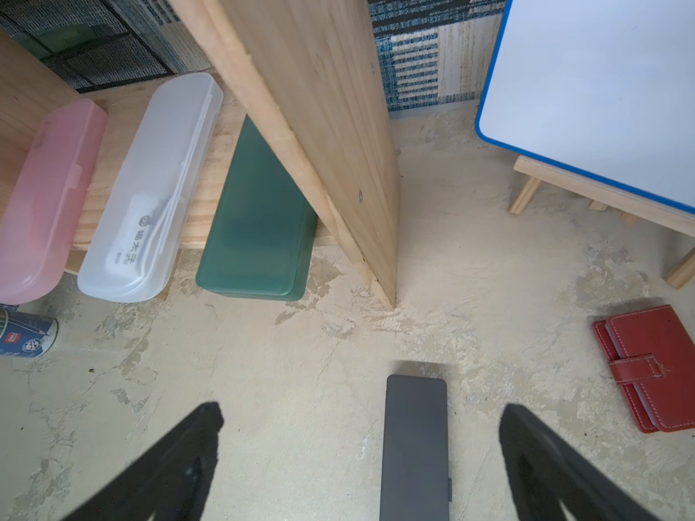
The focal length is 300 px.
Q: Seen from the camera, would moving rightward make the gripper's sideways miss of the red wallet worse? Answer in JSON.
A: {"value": "no"}
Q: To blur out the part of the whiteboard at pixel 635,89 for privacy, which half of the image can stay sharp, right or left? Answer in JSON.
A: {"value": "left"}
